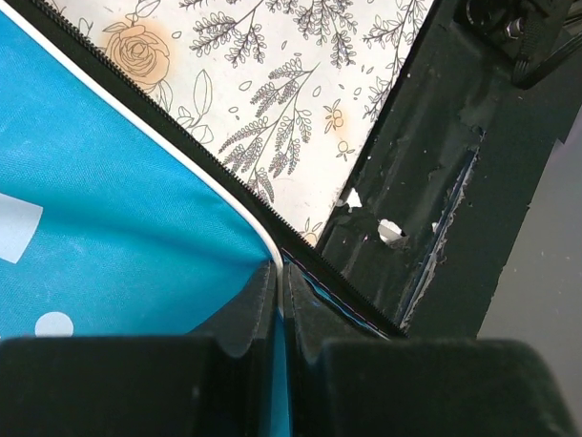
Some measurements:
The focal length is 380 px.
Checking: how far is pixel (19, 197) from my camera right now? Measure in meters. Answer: 0.134 meters
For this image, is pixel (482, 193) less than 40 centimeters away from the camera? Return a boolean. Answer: true
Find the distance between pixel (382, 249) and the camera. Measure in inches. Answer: 8.2 inches
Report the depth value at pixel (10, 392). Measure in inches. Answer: 1.2 inches
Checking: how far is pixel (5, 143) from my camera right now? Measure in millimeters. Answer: 132 millimeters
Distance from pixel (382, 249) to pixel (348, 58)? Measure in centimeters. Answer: 10.3 centimeters
